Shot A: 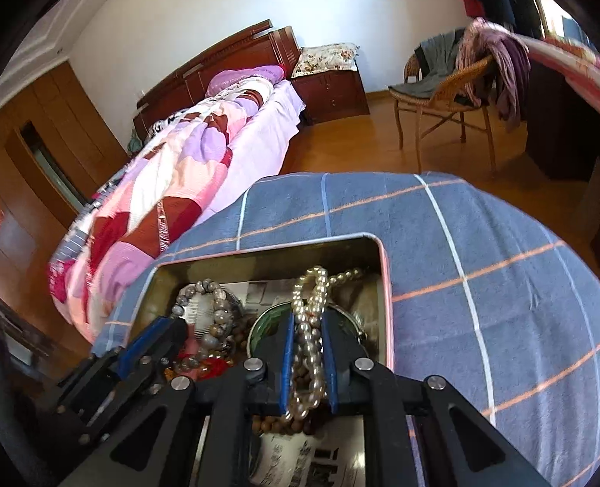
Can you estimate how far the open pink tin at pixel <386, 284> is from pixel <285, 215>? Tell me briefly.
Best guess: 13.7 centimeters.
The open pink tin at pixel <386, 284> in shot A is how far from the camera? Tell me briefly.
It's 10.5 centimeters away.
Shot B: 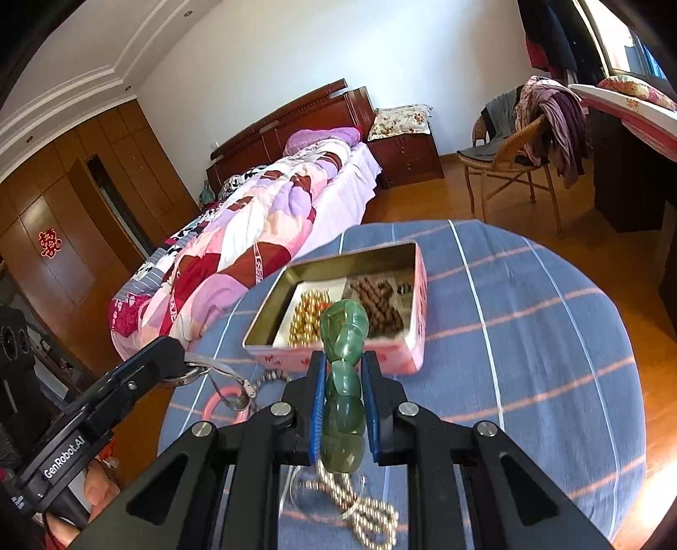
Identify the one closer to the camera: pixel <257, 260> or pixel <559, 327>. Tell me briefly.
I'd say pixel <559, 327>.
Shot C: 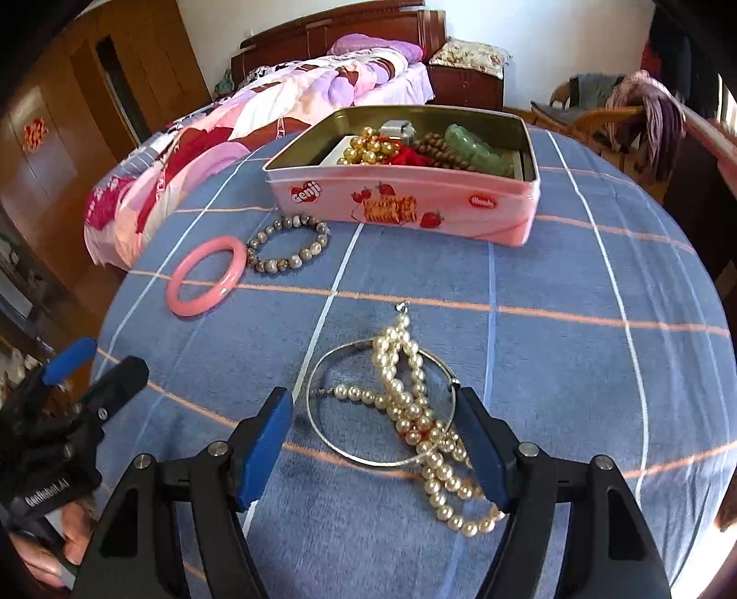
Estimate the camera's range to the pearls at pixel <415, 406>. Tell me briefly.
That's 11.2 centimeters.
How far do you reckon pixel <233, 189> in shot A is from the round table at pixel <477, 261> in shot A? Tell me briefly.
Roughly 79.9 centimeters.
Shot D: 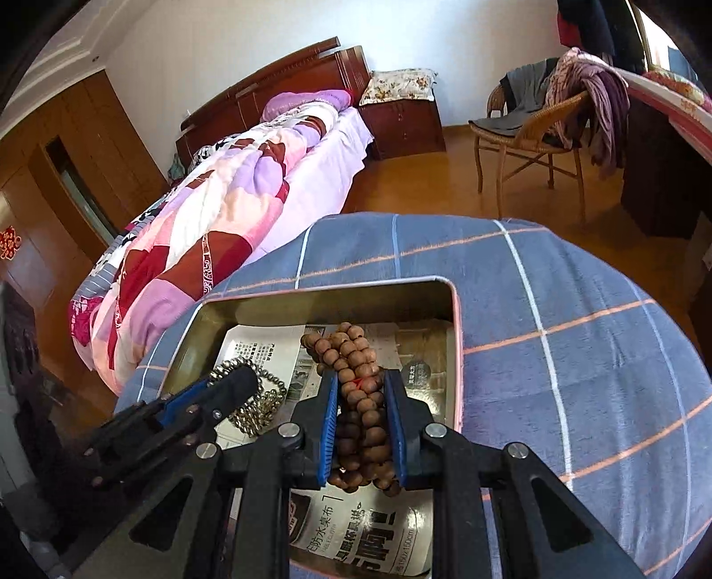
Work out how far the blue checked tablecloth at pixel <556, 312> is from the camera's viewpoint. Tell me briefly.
The blue checked tablecloth at pixel <556, 312> sits about 14.0 centimeters away.
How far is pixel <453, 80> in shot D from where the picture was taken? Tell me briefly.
Roughly 142.5 centimeters.
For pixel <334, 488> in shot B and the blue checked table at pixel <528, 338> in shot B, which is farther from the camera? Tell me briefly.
Farther: the blue checked table at pixel <528, 338> in shot B
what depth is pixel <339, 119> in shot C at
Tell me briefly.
The depth is 25.7 centimeters.
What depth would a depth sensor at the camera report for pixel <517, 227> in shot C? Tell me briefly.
Somewhere near 15.2 centimeters.
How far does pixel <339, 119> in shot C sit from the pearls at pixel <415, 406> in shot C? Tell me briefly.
~29.9 centimeters
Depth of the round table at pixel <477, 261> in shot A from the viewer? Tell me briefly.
The depth is 12.8 centimeters.
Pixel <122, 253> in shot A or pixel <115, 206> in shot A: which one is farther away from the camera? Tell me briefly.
Pixel <115, 206> in shot A.
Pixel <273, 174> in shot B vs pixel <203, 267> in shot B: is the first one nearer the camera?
no
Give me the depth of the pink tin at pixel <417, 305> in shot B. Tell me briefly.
Roughly 23.1 centimeters from the viewpoint.
